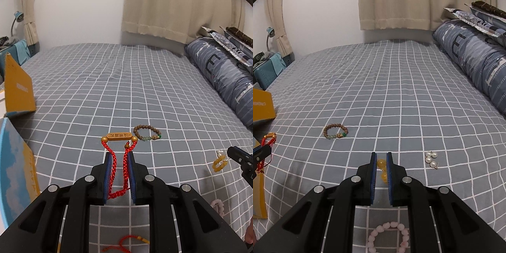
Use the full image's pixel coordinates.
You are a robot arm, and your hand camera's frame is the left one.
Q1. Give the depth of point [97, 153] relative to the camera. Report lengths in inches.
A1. About 9.3 in.

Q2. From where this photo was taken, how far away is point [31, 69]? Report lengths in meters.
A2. About 0.562 m.

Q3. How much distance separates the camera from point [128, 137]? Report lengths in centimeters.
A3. About 13.5 cm.

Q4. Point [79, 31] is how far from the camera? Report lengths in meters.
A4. About 0.738 m.

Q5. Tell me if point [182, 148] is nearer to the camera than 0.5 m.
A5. Yes.

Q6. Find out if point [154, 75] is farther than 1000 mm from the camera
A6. No.

